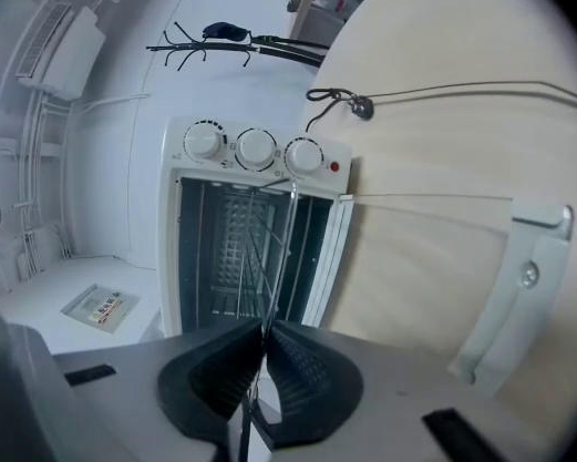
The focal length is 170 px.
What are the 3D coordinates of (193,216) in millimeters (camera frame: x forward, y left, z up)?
(232, 146, 23)

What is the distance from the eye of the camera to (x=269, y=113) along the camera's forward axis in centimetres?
134.1

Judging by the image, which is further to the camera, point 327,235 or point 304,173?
point 327,235

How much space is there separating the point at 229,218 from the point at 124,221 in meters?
1.684

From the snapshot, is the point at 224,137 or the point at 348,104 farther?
the point at 348,104

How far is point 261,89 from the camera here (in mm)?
1267

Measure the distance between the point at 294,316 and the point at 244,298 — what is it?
7.70 inches

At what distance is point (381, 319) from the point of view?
0.160 meters

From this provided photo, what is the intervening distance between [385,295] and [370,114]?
23.9cm

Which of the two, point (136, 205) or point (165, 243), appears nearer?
point (165, 243)

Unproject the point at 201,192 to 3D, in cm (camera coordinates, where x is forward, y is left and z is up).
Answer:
(24.2, 13.9, 6.4)

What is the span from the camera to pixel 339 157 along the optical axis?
0.217 m

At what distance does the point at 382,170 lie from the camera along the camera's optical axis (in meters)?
0.193

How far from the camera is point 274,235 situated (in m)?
0.423

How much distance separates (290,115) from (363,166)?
151.2 centimetres

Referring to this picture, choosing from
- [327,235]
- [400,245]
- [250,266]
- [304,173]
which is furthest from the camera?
[250,266]

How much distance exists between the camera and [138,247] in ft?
4.351

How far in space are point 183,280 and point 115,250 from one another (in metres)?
1.991

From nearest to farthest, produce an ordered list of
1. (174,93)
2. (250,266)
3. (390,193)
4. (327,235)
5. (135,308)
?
(390,193)
(327,235)
(250,266)
(135,308)
(174,93)

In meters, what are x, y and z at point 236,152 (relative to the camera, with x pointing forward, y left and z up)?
(0.183, 0.060, 0.095)

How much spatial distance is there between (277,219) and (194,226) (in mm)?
230

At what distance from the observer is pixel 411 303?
133 mm

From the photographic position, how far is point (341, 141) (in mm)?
290
